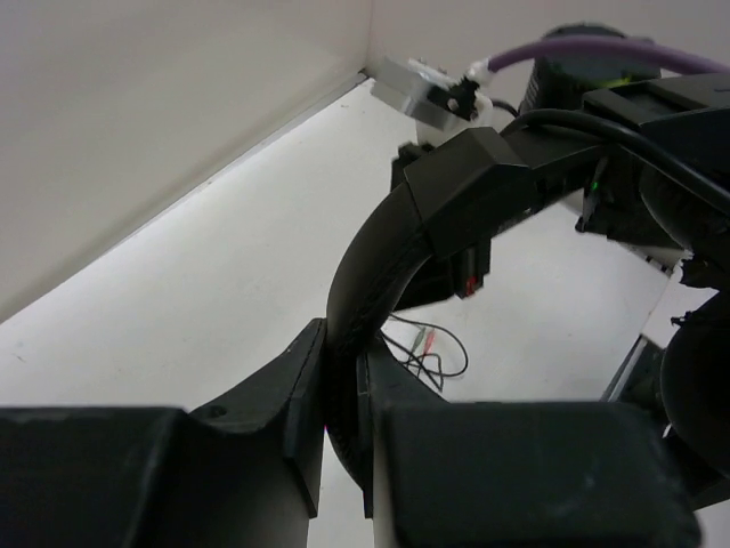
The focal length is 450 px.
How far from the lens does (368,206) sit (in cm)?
77.7

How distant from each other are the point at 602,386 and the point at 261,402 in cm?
70.1

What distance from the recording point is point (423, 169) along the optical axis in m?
0.106

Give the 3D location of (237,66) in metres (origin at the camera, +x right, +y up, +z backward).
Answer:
(-0.203, 0.333, -0.691)

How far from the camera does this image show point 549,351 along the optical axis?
67.8 centimetres

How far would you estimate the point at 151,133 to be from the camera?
0.640 metres

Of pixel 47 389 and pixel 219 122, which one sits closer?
pixel 47 389

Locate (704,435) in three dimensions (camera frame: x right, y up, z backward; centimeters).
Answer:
(12.4, -5.7, -16.3)

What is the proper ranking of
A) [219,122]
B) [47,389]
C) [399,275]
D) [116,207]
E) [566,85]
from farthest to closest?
[219,122], [116,207], [47,389], [566,85], [399,275]

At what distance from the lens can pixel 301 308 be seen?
67.4cm

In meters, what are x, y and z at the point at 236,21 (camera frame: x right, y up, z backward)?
(-0.189, 0.373, -0.637)

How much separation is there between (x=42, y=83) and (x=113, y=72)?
0.266 feet

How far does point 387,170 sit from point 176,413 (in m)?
0.815

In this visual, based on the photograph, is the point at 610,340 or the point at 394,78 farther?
the point at 610,340

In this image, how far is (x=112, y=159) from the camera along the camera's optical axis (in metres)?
0.614

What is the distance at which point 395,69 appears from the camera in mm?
254

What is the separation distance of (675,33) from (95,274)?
88.8cm

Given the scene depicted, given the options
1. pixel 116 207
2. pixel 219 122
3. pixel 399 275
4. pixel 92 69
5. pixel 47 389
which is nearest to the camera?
pixel 399 275

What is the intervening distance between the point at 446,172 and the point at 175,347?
61.4cm

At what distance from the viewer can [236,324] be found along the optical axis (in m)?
0.652

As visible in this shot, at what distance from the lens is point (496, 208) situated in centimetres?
9.4

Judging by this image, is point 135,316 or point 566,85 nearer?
point 566,85

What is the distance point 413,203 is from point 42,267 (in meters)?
0.715
